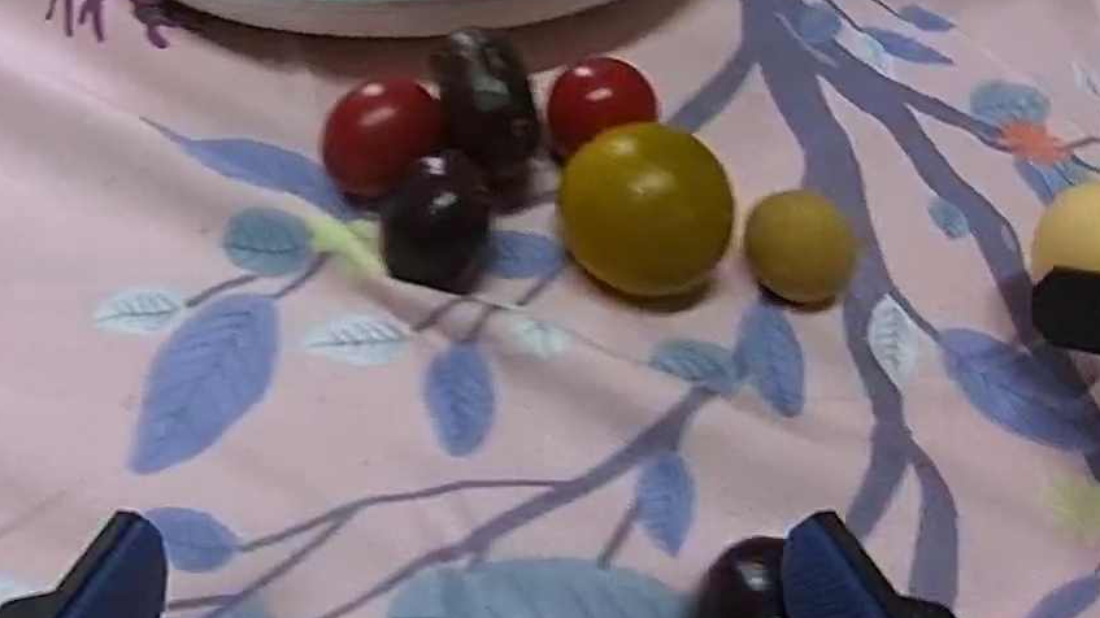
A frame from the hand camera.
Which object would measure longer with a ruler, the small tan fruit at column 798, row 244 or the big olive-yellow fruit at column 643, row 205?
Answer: big olive-yellow fruit
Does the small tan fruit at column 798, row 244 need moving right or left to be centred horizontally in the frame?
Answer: left
